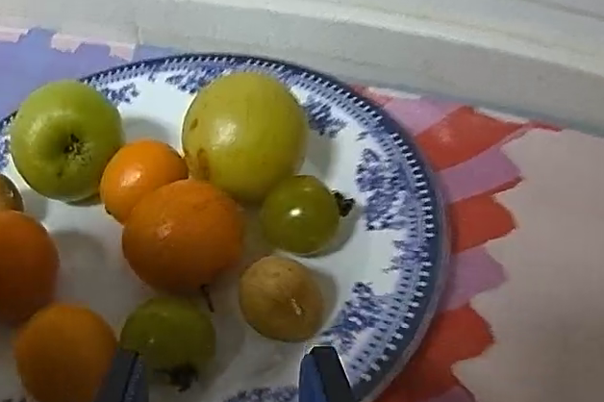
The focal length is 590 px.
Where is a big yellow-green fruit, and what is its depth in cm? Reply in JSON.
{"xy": [243, 127], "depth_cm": 20.7}
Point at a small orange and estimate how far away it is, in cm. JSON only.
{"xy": [62, 352], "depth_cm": 16.3}
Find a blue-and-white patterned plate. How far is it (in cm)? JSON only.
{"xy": [383, 265], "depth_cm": 19.6}
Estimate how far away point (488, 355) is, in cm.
17.7
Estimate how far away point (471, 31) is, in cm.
23.7
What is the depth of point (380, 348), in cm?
17.1
